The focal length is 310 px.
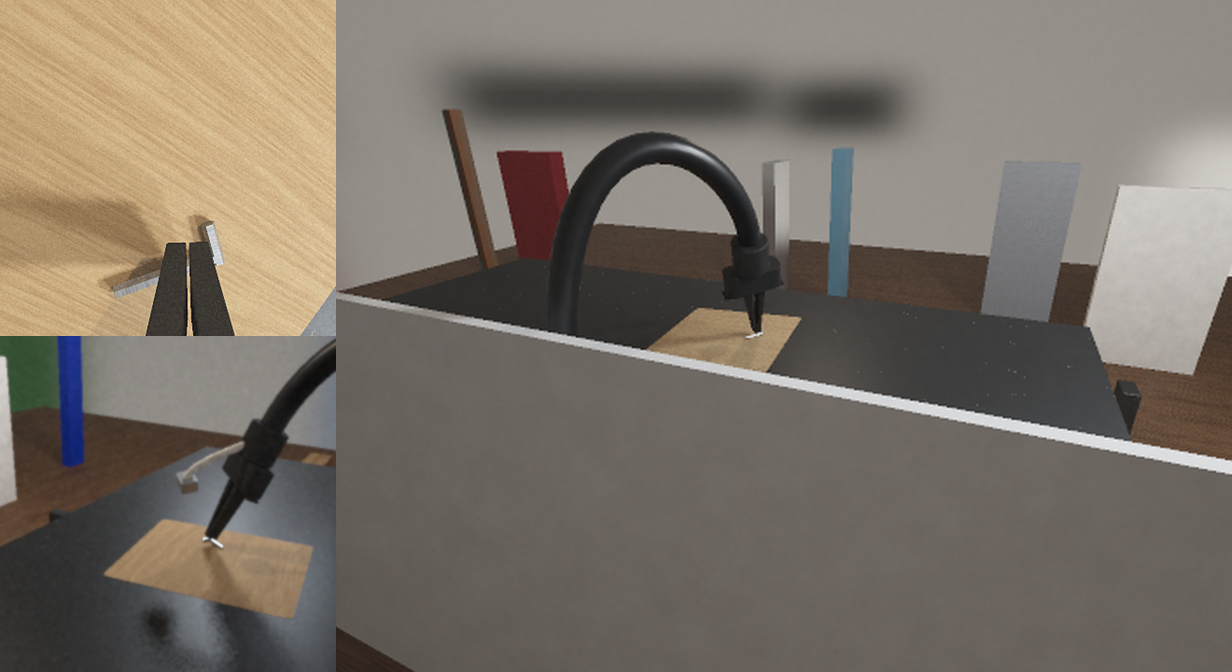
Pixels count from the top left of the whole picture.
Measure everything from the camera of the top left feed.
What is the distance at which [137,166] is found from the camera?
0.12 meters

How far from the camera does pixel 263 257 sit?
0.450ft

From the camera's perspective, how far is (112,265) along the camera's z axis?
0.428ft

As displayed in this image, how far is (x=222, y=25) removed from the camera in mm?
118

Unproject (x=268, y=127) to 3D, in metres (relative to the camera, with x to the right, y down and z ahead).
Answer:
(0.043, -0.017, 0.127)

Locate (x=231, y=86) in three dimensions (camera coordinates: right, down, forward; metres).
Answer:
(0.026, -0.033, 0.122)

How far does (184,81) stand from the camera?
0.12m

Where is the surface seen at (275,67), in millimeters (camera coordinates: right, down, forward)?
(44, -41, 123)

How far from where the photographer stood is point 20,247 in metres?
0.12

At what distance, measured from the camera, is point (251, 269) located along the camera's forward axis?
0.14m

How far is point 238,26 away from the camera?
118 mm

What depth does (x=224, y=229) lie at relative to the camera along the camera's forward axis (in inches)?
5.23
